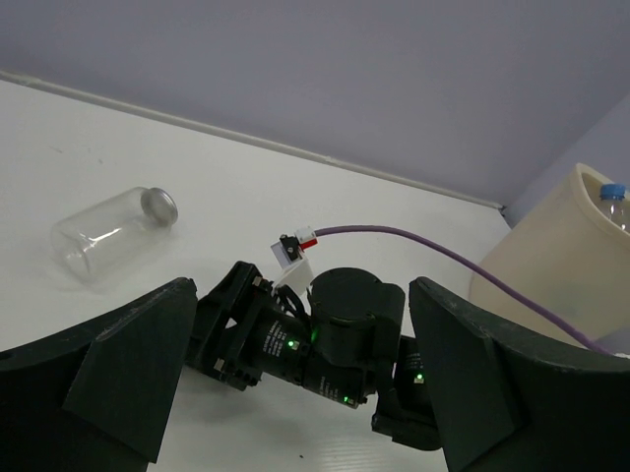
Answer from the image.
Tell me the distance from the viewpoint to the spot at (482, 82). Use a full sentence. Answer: Seen from the camera, the spot at (482, 82) lies at a depth of 76.3 centimetres.
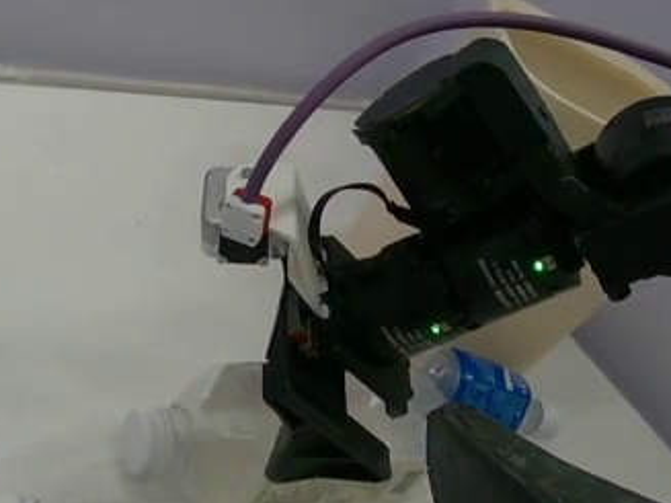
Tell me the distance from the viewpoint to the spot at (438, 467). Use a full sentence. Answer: Seen from the camera, the spot at (438, 467) lies at a depth of 14.5 centimetres.
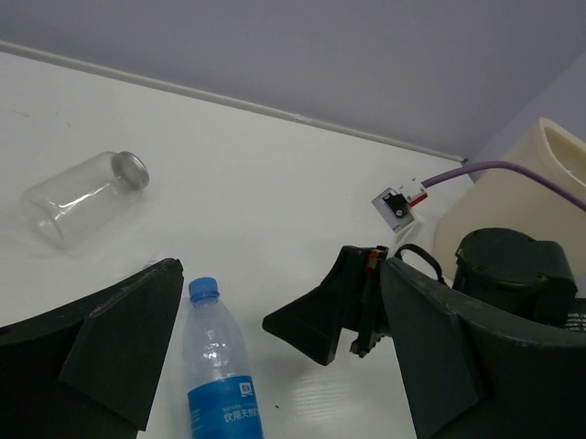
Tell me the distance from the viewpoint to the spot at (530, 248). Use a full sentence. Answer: Seen from the camera, the spot at (530, 248) lies at a depth of 24.6 centimetres.
